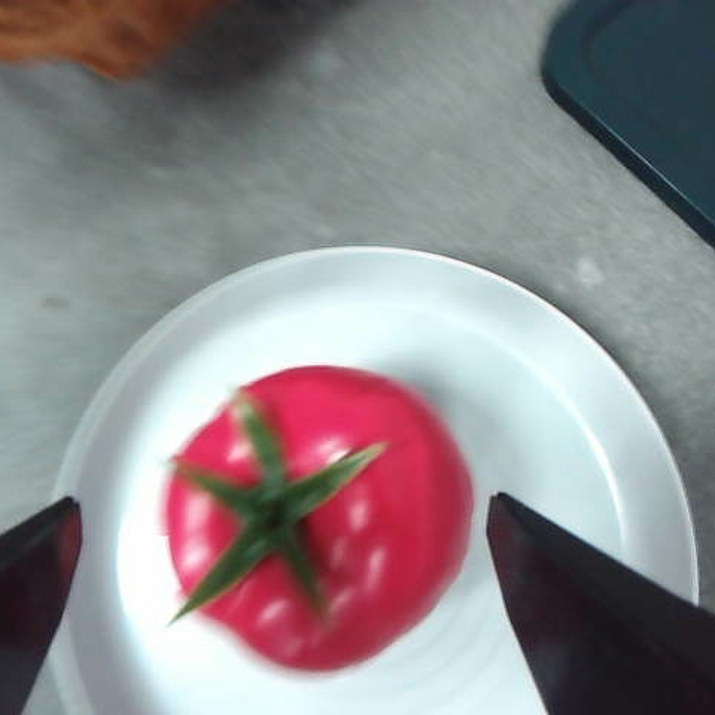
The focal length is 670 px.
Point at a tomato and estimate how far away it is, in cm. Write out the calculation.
Location: (321, 580)
Edges: (181, 450), (454, 577)
Span in pixels = √((454 - 181)² + (577 - 450)²) = 301 px
Physical span ≈ 7.3 cm
Distance = focal length × physical span / span in pixels = 670 × 7.3 / 301 = 16.2 cm
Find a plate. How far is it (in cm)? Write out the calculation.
Location: (556, 431)
Edges: (58, 481), (679, 481)
Span in pixels = 679 - 58 = 621 px
Physical span ≈ 18.6 cm
Distance = focal length × physical span / span in pixels = 670 × 18.6 / 621 = 20.1 cm
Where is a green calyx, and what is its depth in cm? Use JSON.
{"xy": [270, 507], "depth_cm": 15.2}
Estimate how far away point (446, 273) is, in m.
0.213
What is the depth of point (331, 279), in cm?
22.3
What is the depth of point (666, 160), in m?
0.216
